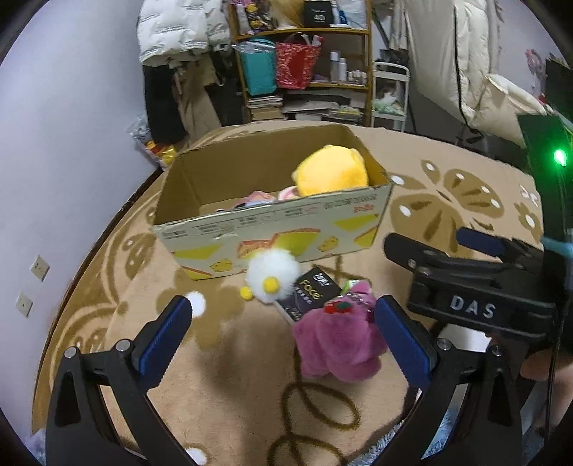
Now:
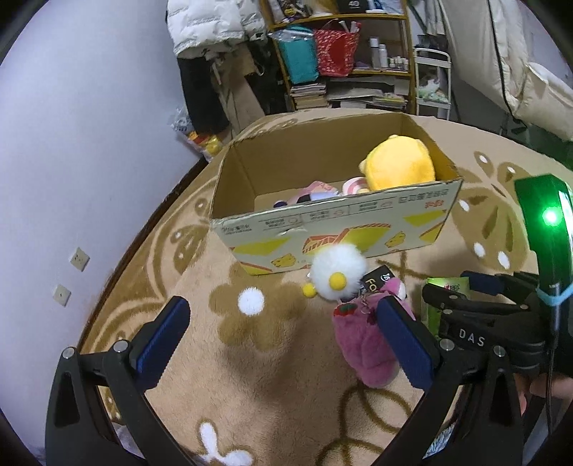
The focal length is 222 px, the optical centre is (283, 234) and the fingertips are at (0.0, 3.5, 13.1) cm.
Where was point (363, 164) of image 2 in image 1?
[295, 173]
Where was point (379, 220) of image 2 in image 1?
[308, 226]
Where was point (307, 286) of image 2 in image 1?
[243, 289]
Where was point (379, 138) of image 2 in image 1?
[315, 148]
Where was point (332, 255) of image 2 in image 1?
[265, 259]
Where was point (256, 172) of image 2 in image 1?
[201, 182]
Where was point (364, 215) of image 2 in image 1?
[291, 220]
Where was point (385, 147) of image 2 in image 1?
[316, 157]
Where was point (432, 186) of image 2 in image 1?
[358, 191]
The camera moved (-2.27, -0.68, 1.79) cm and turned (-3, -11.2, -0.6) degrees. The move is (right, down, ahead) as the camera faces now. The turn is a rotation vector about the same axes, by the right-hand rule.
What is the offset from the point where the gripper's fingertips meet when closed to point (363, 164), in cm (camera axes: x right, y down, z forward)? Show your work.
In image 1: (295, 173)
Lens distortion: too large to triangulate
Depth by eye ~ 21.4 cm
Right of the camera ~ 8.4 cm
Down from the camera ~ -7.3 cm
Offset = (right, down, depth) - fingertips = (8.4, -7.3, 21.4) - (0.0, 3.5, 13.1) = (8.4, -10.8, 8.3) cm
Is that point where the fingertips would close? no
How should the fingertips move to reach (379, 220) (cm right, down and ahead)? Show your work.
In image 1: (308, 226)
Lens distortion: too large to triangulate
Depth by eye ~ 19.4 cm
Right of the camera ~ 9.1 cm
Down from the camera ~ -1.2 cm
Offset = (right, down, depth) - fingertips = (9.1, -1.2, 19.4) - (0.0, 3.5, 13.1) = (9.1, -4.7, 6.3) cm
Is that point where the fingertips would close? no
